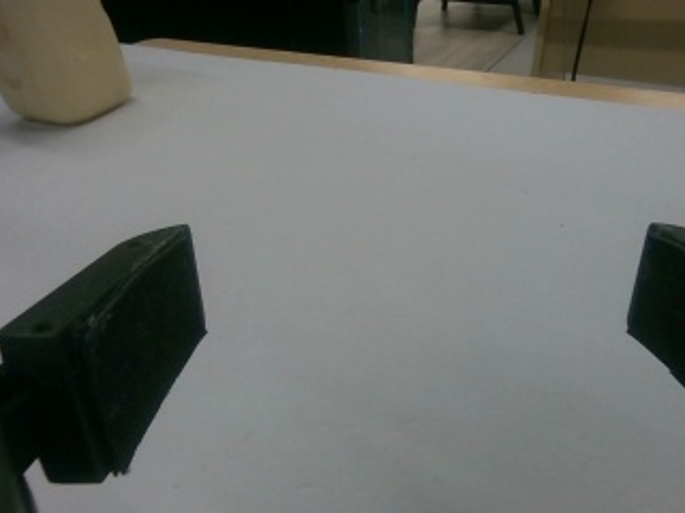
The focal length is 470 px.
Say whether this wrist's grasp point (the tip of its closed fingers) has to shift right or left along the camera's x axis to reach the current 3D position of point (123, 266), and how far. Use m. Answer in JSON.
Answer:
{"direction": "left", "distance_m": 0.053}

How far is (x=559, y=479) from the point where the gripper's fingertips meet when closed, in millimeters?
86

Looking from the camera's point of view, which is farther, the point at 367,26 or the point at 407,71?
the point at 367,26

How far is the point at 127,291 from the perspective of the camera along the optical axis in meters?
0.071

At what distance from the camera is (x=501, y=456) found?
14.9cm

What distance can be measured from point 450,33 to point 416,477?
3.502m

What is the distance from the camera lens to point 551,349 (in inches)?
7.02

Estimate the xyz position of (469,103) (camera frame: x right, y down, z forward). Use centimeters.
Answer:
(10.7, -12.8, 38.0)

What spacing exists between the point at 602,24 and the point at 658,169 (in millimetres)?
1336

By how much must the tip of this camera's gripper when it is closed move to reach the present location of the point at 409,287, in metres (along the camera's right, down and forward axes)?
(0.013, 0.008, 0.105)

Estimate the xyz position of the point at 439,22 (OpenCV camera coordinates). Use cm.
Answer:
(73.5, -176.3, 343.1)

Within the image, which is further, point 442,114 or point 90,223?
point 442,114

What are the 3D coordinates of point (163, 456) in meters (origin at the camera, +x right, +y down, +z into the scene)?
(-0.061, 0.069, 0.166)

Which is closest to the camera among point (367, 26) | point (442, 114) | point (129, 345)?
point (129, 345)

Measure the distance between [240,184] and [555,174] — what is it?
0.658ft

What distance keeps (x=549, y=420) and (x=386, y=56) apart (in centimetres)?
194.6

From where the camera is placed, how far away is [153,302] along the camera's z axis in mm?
78

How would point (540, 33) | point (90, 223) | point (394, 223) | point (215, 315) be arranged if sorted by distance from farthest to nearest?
1. point (540, 33)
2. point (90, 223)
3. point (394, 223)
4. point (215, 315)

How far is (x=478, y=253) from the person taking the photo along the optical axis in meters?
0.229

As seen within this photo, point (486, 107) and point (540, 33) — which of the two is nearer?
point (486, 107)

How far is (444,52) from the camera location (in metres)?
2.823

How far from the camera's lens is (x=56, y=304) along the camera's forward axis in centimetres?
6.7

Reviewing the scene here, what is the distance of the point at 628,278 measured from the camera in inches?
7.95

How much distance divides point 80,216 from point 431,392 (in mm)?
242

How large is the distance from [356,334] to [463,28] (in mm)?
3570

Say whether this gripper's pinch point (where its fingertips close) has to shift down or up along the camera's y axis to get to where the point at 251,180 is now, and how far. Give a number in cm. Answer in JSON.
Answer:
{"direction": "up", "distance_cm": 5.6}

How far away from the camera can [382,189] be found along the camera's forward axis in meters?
0.288
